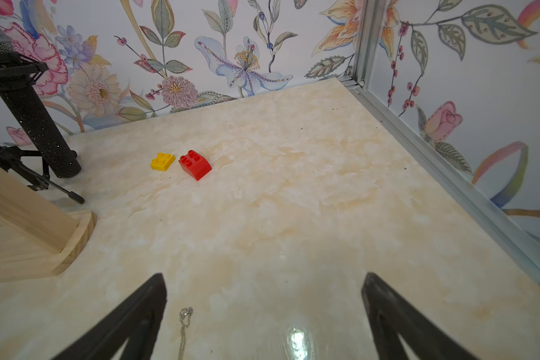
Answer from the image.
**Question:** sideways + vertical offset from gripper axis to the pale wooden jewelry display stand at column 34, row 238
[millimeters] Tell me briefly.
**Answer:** Move 280 mm to the left and 88 mm down.

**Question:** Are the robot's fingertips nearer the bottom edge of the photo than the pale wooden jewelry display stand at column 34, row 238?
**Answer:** Yes.

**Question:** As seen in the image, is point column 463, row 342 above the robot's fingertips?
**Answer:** No.

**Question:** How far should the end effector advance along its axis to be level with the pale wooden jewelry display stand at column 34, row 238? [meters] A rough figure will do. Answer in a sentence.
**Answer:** Moving straight along its axis, the tool tip reaches the level of the pale wooden jewelry display stand at column 34, row 238 after 0.12 m.

